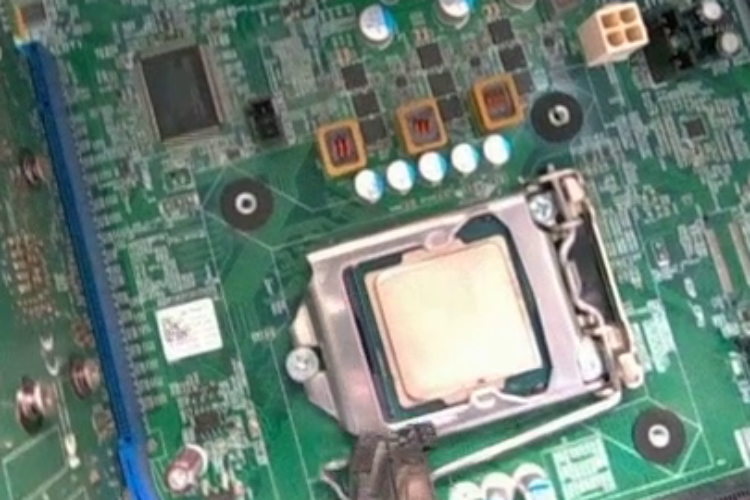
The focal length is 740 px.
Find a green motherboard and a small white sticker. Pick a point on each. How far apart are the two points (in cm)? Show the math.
Green motherboard: at (213, 50), depth ≈ 17.2 cm
Small white sticker: at (187, 326), depth ≈ 16.5 cm
Gap across the image ≈ 6.3 cm
Depth gap = 17.2 - 16.5 = 0.7 cm
Total distance = sqrt(gap across the image^2 + depth gap^2) = sqrt(6.3^2 + 0.7^2) = 6.3 cm
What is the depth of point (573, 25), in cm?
17.4
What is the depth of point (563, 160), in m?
0.170
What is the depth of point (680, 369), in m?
0.165
